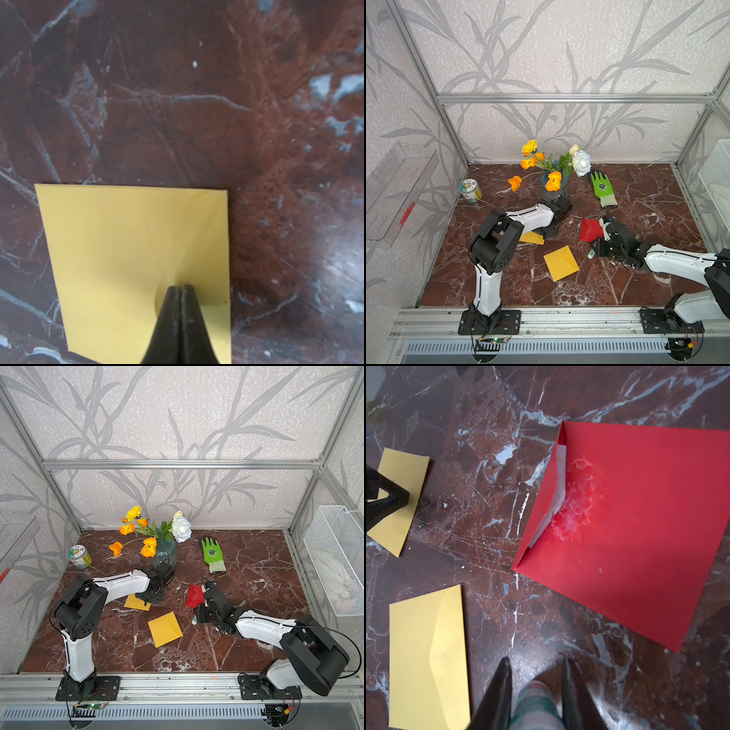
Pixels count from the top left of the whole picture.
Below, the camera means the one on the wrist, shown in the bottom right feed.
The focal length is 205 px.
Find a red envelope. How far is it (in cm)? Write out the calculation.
Location: (644, 530)
Edges: (544, 475), (720, 542)
Span in pixels = sqrt((720 - 544)^2 + (542 - 475)^2) = 188 px
Physical span ≈ 10.9 cm
Distance from the camera = focal length * physical span / span in pixels = 205 * 10.9 / 188 = 11.9 cm
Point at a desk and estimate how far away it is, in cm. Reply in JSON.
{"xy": [487, 523], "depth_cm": 17.7}
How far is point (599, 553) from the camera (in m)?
0.127
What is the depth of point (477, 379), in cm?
20.9
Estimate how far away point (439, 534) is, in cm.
20.4
